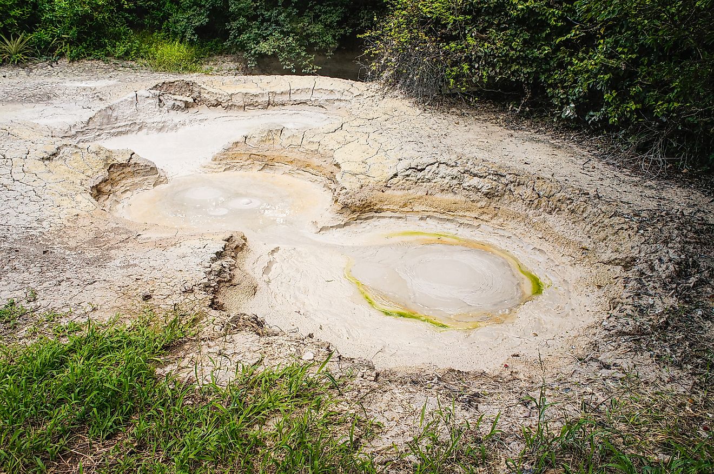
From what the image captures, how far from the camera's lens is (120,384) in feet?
7.75

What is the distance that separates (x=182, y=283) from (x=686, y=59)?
5577 mm

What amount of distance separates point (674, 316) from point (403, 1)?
5688 mm

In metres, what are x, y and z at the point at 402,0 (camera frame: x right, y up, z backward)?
(0.69, 3.60, -6.82)

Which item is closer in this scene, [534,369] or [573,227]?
[534,369]

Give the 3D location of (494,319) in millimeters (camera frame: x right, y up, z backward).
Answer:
(1187, -716, -3879)

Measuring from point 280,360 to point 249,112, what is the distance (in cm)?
551

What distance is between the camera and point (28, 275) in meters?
3.28

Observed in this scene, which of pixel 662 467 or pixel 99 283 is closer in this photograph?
pixel 662 467

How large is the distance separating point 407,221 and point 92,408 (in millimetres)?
3626

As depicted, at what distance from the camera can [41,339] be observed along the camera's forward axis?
8.73 ft

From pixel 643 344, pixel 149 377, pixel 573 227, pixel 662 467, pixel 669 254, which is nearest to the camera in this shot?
pixel 662 467

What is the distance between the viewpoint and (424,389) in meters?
2.62

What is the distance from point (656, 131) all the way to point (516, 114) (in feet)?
6.21

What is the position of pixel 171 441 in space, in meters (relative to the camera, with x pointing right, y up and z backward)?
(-0.87, -0.96, -2.10)

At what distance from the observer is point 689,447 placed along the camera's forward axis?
2131 millimetres

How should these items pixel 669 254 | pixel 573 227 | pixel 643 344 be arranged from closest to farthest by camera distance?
pixel 643 344 < pixel 669 254 < pixel 573 227

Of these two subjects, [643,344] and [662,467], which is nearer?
[662,467]

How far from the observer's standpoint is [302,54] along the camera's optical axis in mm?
9125

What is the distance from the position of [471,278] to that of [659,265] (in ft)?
5.06

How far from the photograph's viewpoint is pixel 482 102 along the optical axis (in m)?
6.98

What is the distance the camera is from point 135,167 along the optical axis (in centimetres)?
553

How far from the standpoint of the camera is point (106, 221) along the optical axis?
430 cm
